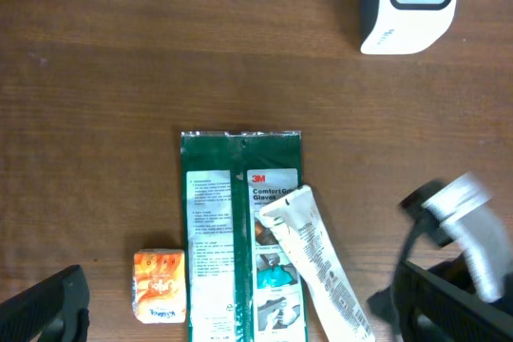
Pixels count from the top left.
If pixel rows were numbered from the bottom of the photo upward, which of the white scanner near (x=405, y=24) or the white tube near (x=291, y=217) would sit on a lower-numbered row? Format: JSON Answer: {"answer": "the white tube"}
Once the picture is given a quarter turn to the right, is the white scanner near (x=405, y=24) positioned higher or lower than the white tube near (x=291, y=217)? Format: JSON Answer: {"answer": "lower"}
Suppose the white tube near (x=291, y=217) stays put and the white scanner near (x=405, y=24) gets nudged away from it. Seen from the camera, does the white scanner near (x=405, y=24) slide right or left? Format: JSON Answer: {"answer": "right"}
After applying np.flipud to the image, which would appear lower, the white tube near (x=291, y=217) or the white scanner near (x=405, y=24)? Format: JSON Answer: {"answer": "the white scanner"}
